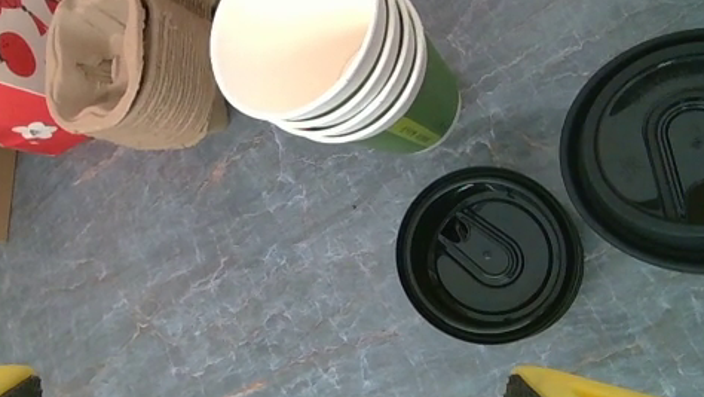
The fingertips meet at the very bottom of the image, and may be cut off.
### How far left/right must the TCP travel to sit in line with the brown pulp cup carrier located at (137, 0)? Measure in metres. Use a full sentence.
Laterally, the brown pulp cup carrier located at (137, 0) lies away from the gripper tips by 0.085 m to the left.

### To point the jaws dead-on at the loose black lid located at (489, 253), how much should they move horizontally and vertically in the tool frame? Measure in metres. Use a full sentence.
Aligning the claw with the loose black lid located at (489, 253) in the tool frame takes 0.116 m to the right and 0.100 m down.

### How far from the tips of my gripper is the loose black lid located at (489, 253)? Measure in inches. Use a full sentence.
The separation between the fingertips and the loose black lid located at (489, 253) measures 9.6 in.

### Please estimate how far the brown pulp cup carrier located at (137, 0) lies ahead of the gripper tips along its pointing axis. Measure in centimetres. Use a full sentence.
The axial distance from the jaws to the brown pulp cup carrier located at (137, 0) is 31.7 cm.

